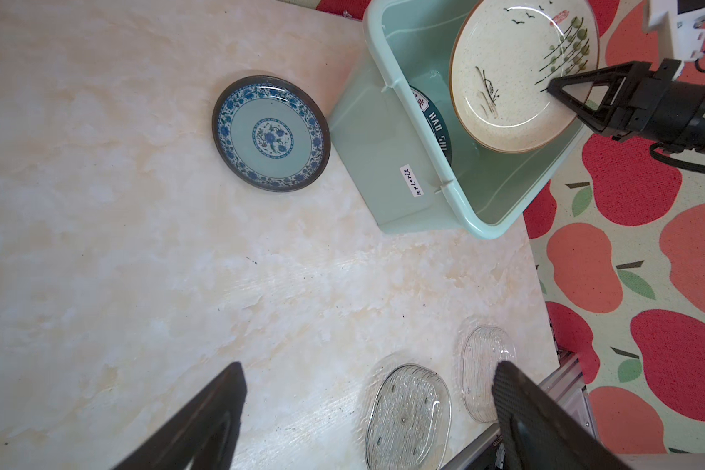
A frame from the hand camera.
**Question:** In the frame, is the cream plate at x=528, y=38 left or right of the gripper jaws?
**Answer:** right

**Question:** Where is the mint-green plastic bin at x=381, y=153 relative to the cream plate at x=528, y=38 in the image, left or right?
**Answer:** left

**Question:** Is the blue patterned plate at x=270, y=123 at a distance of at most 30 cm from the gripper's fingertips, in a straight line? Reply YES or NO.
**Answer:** NO

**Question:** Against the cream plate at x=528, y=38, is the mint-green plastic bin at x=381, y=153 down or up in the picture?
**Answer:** down

